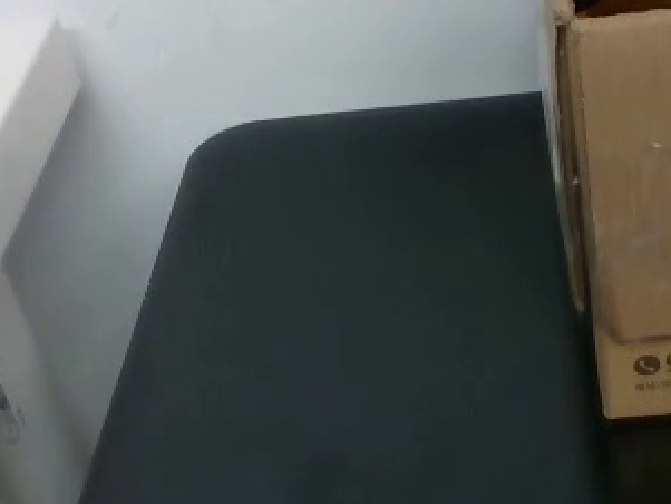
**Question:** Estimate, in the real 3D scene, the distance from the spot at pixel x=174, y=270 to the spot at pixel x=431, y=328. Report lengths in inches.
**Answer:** 4.9 inches.

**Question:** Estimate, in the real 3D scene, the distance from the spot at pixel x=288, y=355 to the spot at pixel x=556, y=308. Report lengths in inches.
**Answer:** 4.0 inches.

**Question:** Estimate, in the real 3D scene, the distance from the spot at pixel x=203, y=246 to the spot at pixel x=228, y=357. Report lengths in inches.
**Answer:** 3.3 inches.

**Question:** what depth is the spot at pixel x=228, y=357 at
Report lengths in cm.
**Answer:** 51.0 centimetres.

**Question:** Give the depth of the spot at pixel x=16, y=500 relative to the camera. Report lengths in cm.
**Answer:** 74.5 centimetres.

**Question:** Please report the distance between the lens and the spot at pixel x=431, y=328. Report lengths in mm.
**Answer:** 501 millimetres.

